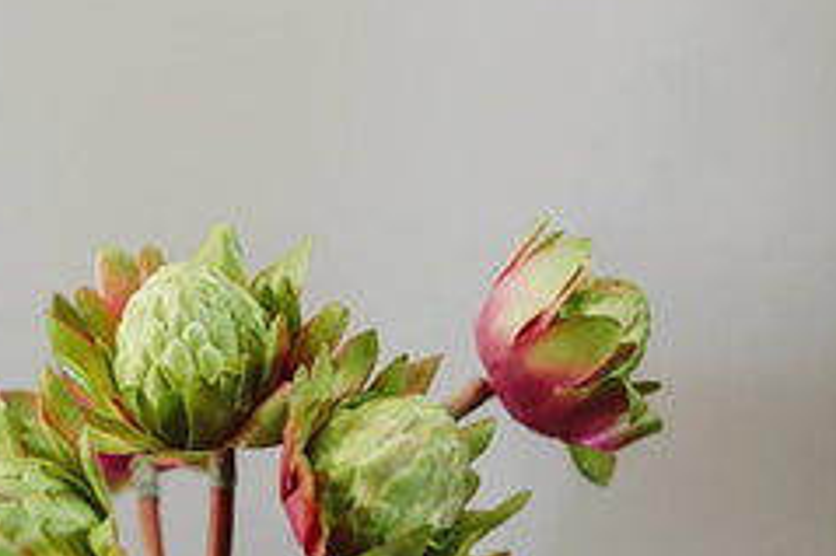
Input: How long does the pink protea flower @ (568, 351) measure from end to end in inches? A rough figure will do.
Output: 4 inches.
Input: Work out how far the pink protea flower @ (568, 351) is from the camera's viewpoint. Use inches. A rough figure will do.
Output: 42 inches.
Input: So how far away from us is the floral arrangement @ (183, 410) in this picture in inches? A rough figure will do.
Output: 42 inches.
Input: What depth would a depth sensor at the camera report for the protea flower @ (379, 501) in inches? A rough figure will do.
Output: 41 inches.
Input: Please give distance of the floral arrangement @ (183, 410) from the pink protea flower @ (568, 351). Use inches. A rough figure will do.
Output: 6 inches.
